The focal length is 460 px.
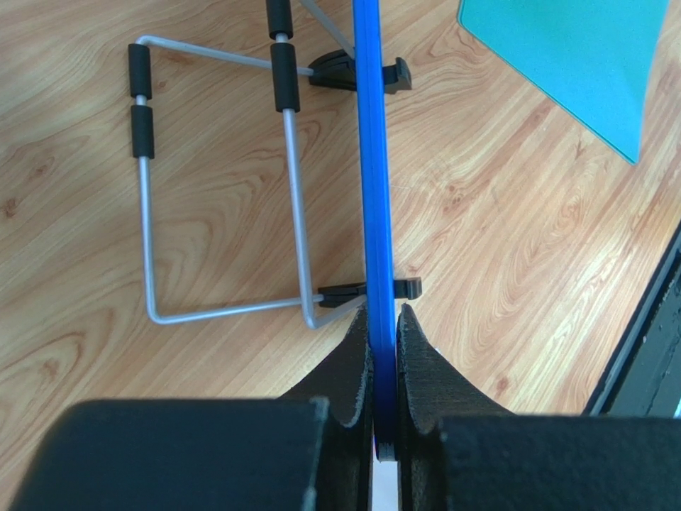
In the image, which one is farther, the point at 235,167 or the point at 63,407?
the point at 235,167

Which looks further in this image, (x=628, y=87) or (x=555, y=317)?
(x=628, y=87)

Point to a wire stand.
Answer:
(219, 191)

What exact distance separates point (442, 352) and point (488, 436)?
0.339m

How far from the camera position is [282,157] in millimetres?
300

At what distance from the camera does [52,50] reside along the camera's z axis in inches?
9.57

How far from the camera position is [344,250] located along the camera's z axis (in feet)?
1.045

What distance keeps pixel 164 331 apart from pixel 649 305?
0.543 metres

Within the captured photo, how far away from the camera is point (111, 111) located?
0.254 metres

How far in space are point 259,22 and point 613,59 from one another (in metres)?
0.431

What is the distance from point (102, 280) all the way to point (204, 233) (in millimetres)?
57

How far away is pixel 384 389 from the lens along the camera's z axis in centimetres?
10.0

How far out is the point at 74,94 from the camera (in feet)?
0.810

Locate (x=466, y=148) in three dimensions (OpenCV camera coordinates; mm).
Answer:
(107, -90, 381)

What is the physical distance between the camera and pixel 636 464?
31 mm

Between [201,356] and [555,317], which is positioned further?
[555,317]

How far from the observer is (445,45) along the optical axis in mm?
374

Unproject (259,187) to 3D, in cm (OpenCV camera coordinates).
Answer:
(-4.9, -4.2, 29.2)
